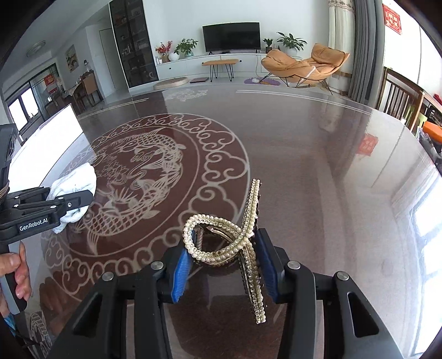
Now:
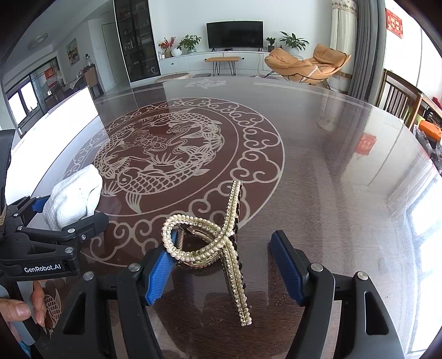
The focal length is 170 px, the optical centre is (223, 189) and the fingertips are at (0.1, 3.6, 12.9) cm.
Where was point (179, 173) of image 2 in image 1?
[132, 214]
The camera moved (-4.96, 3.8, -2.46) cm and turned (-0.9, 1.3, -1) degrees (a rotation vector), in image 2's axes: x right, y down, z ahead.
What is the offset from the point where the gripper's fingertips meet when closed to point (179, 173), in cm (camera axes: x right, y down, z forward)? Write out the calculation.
Same point in image 1: (132, 214)
Lens distortion: too large to triangulate
Depth by eye: about 17.4 cm
Right of the camera = (x - centre x) * depth / focal length = (179 - 223) * 17.4 / 170 = -4.5 cm
Down from the camera = (y - centre y) * depth / focal length = (173 - 189) * 17.4 / 170 = -1.6 cm
From the fingertips = (right, down, depth) - fingertips = (-4.5, -1.6, 17.4) - (0.1, 3.6, 12.9) = (-4.6, -5.2, 4.5) cm
Would closing now pinch that exact spot? no
